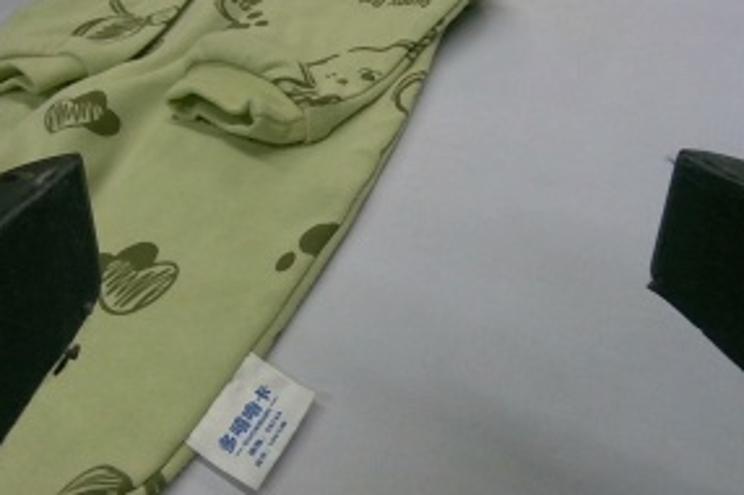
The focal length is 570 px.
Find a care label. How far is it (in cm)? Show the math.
Position in the image: (248, 423)
Endpoints: (220, 399), (287, 444)
Apparent size = sqrt((287 - 220)^2 + (444 - 399)^2) = 81 px
True size ≈ 2.0 cm
Distance from the camera = focal length * true size / apparent size = 570 * 2.0 / 81 = 14.1 cm
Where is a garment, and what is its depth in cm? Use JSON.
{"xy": [212, 58], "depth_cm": 22.4}
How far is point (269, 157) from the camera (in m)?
0.201
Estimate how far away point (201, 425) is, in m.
0.135
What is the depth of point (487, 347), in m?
0.140
